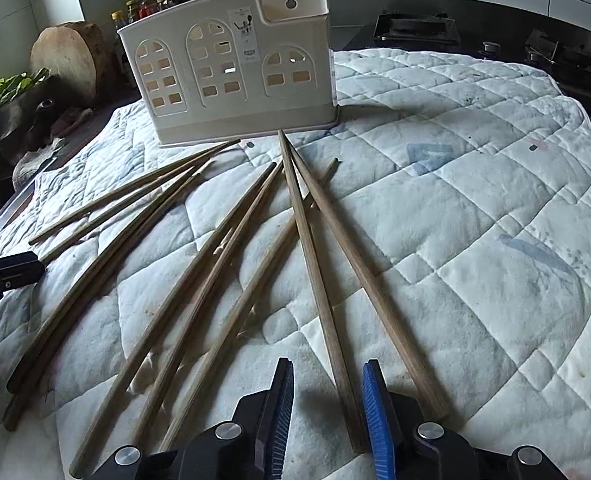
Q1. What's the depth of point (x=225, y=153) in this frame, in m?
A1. Roughly 0.290 m

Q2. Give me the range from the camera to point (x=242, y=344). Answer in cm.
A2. Roughly 14.9 cm

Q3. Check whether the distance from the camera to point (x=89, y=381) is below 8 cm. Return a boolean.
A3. False

